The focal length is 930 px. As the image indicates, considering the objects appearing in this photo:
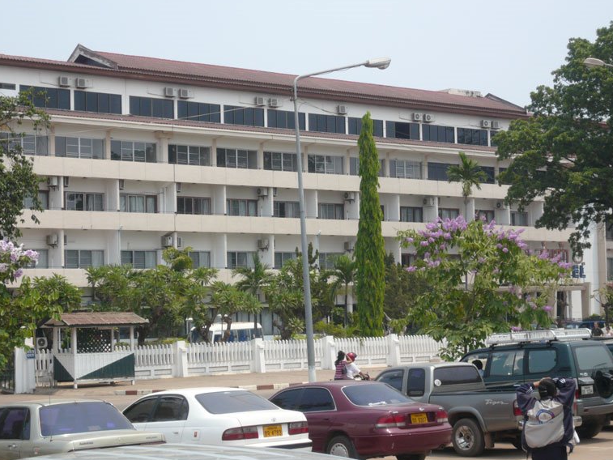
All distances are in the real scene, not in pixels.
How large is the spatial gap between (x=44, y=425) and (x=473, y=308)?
1742 cm

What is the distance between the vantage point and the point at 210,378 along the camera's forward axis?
1502 inches

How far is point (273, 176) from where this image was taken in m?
60.2

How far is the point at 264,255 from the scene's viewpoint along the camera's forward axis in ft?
199

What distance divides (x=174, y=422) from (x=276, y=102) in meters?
48.9

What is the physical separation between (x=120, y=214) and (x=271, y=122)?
1254cm

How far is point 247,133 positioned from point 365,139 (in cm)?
803

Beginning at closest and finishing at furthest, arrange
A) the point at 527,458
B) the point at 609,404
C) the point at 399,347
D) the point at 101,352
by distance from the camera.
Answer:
the point at 527,458
the point at 609,404
the point at 101,352
the point at 399,347

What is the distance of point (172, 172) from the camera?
56242 millimetres

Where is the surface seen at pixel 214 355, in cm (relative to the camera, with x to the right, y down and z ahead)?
(-399, 545, 4030)

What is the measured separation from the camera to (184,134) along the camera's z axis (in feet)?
188

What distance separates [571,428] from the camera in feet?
35.4

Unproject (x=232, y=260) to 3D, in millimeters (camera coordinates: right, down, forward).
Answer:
(-4788, 1952, 59875)

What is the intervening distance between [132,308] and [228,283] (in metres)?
9.72

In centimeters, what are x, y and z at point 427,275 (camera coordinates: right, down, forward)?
(355, 135, 2738)

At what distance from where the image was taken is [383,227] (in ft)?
211

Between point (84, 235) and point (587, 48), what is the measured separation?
29999mm

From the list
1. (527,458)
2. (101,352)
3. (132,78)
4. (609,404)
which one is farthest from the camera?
(132,78)

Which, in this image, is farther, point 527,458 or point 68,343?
point 68,343

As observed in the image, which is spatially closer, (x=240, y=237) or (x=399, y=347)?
(x=399, y=347)

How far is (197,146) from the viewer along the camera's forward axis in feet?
191

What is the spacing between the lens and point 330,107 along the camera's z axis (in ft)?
210

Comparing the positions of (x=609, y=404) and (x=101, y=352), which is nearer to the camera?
(x=609, y=404)
